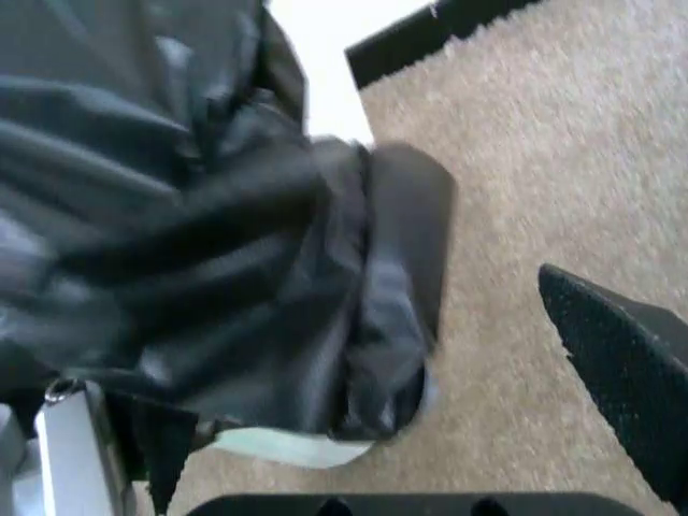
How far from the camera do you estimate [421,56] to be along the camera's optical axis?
47.2 centimetres

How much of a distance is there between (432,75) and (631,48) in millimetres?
203

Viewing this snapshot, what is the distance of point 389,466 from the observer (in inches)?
12.03

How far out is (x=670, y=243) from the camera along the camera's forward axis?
0.267 meters

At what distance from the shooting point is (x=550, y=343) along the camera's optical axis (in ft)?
0.920

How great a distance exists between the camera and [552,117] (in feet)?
1.154

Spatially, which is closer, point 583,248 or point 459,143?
point 583,248

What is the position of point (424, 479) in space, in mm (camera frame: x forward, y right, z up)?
(288, 68, -136)

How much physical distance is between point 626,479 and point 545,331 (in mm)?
88

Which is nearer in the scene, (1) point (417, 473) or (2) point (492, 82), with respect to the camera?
(1) point (417, 473)

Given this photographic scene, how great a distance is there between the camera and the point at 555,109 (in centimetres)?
35.4

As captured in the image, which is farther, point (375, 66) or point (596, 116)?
point (375, 66)

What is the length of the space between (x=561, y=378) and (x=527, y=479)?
2.51 inches

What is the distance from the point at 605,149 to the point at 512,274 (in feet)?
0.398

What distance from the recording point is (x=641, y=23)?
1.125ft

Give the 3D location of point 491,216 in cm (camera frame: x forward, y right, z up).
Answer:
(34.5, 14.9, 3.3)

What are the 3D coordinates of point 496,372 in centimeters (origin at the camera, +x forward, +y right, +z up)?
(29.2, 13.0, -7.0)

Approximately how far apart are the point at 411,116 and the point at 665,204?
0.862ft

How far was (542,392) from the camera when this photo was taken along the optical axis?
0.271 meters

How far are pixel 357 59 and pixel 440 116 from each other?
146 mm

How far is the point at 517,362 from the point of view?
0.287m
